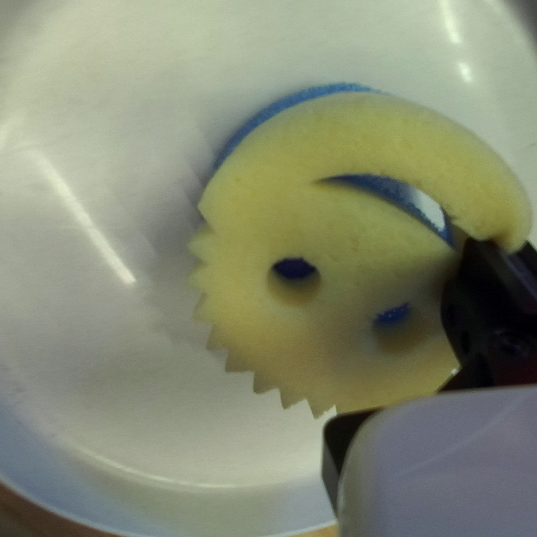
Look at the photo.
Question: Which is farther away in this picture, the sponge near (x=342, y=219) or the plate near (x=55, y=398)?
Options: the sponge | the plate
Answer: the plate

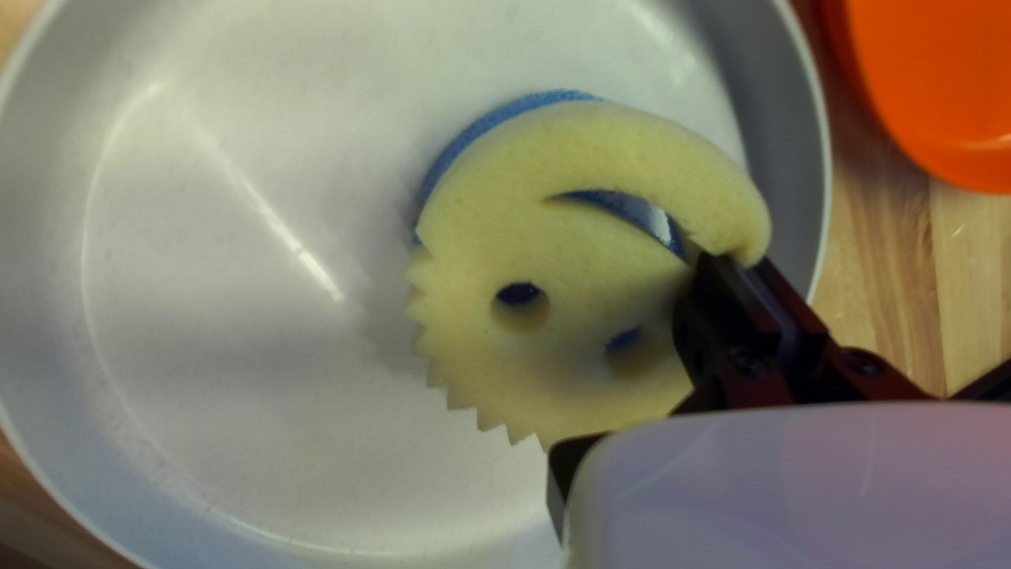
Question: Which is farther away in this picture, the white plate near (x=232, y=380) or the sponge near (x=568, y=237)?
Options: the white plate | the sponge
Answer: the white plate

